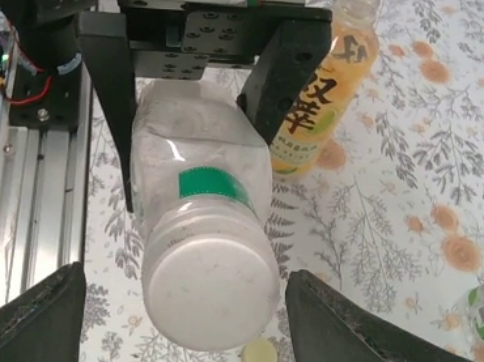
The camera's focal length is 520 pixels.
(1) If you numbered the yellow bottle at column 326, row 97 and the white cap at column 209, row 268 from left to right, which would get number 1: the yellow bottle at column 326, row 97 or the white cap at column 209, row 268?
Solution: the white cap
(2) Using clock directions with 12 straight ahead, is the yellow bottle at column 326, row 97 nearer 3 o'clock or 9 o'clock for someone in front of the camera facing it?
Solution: 9 o'clock
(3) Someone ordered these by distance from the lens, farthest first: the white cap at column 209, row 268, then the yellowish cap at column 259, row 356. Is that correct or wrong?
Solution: wrong
